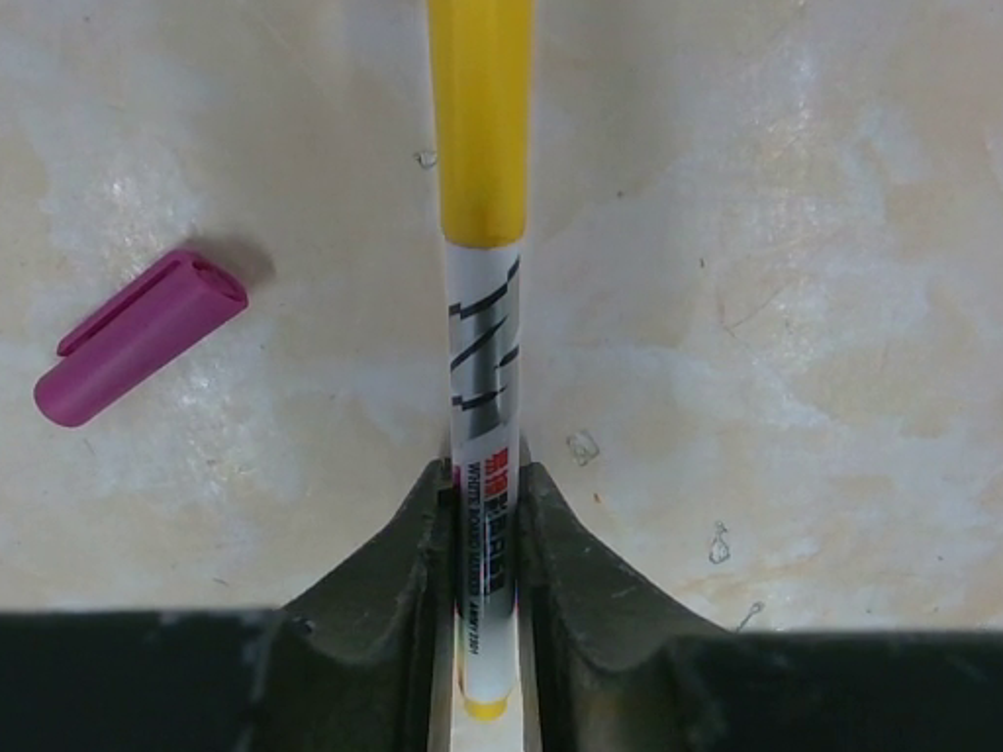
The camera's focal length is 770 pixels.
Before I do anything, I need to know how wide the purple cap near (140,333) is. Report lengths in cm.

In reality, the purple cap near (140,333) is 1.4 cm wide.

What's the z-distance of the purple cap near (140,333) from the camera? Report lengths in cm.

The distance from the camera to the purple cap near (140,333) is 12.9 cm.

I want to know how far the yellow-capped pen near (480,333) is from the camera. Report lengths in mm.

The z-distance from the camera to the yellow-capped pen near (480,333) is 101 mm.

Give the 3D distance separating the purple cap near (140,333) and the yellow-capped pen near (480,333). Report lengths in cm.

The estimated distance from the yellow-capped pen near (480,333) to the purple cap near (140,333) is 6.4 cm.

